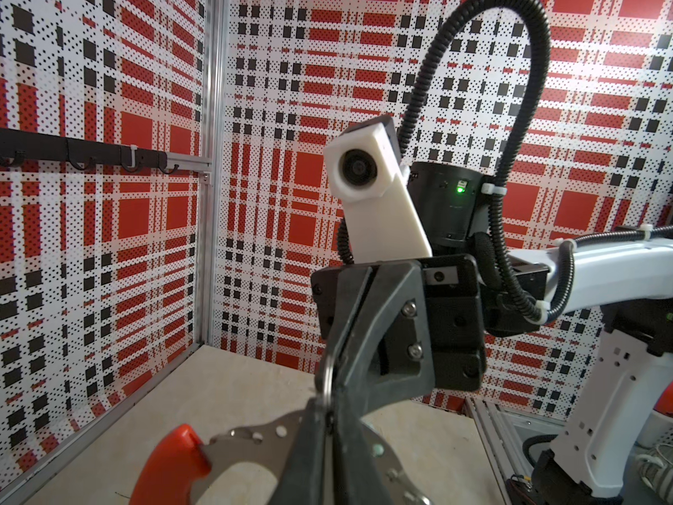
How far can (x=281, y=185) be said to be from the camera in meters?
0.70

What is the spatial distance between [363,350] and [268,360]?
780 millimetres

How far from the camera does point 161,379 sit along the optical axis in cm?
64.6

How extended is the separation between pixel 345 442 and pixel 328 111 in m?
0.68

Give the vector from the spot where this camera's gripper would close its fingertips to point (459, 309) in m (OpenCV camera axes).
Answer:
(0.072, -0.020, 0.066)

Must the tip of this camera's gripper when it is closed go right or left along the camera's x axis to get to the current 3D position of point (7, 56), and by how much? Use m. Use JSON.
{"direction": "left", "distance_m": 0.378}

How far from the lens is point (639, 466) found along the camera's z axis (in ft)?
1.83

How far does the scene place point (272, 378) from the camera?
27.06 inches

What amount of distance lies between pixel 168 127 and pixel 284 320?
0.51 metres

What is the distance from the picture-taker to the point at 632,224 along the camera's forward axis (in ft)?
1.99

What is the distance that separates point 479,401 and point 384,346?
728mm

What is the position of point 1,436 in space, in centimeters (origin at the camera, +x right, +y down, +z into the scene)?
(-49.3, 25.3, 40.6)

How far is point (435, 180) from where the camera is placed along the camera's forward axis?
0.23 meters

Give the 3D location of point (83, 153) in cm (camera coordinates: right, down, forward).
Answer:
(-35.2, -12.9, 38.2)

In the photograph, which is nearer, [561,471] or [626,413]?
[626,413]

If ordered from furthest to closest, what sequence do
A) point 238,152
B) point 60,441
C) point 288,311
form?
1. point 288,311
2. point 238,152
3. point 60,441

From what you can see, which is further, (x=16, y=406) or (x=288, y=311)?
(x=288, y=311)

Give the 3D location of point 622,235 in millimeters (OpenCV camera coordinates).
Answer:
(295, -17, 301)

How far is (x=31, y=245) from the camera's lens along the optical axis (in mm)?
385

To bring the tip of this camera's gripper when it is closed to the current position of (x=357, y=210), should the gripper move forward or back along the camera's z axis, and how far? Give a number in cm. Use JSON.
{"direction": "forward", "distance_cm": 8.0}

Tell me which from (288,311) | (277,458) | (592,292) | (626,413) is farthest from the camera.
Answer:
(288,311)

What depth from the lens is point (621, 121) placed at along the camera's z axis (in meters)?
0.57

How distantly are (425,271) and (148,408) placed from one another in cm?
63.2

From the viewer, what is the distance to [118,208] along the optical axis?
50.1 cm

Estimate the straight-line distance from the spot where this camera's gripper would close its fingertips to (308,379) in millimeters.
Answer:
660

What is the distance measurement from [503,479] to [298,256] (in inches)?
23.55

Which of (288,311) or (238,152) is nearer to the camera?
(238,152)
